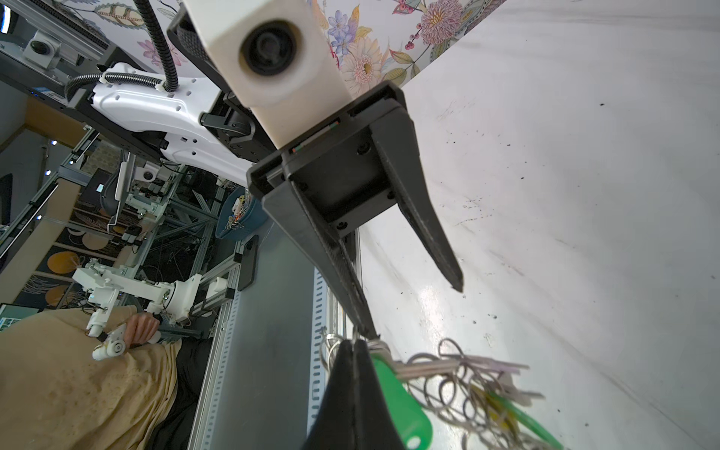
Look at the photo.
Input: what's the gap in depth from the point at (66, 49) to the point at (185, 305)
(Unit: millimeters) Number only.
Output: 365
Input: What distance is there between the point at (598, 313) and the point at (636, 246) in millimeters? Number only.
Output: 68
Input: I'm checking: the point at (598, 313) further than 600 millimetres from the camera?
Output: no
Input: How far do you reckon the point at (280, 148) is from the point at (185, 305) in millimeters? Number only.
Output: 998
